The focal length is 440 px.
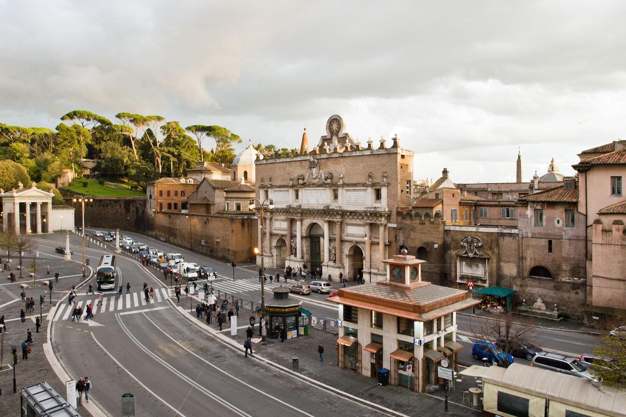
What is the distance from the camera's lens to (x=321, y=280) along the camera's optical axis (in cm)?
4683

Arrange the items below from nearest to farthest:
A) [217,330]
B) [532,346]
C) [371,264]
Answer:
[532,346], [217,330], [371,264]

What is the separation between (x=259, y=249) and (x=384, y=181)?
2040cm

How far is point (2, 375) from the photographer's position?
71.4 feet

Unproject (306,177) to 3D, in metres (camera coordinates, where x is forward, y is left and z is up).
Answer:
(53.55, 0.79, 3.70)

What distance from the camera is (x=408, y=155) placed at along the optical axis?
154ft

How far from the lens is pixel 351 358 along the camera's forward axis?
23445 mm

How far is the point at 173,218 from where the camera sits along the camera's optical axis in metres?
74.3

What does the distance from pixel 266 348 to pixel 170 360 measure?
5524 mm

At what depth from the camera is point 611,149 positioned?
37866 millimetres

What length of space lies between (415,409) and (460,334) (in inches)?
470

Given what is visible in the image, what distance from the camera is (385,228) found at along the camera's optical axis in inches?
1800

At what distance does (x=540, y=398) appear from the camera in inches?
637

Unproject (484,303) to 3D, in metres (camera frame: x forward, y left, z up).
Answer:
(36.33, -13.95, -7.71)

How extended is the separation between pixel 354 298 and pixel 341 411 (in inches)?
232

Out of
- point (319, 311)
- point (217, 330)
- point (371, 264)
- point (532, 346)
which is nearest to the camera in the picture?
point (532, 346)

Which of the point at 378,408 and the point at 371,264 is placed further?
the point at 371,264

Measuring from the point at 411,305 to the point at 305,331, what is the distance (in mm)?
11073

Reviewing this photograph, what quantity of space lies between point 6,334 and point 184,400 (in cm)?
1623

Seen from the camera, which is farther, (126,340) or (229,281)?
(229,281)

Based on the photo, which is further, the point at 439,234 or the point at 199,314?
the point at 439,234

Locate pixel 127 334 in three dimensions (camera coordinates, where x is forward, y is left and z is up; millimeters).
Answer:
(28955, 12125, -8231)

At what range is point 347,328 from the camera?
23.8 meters
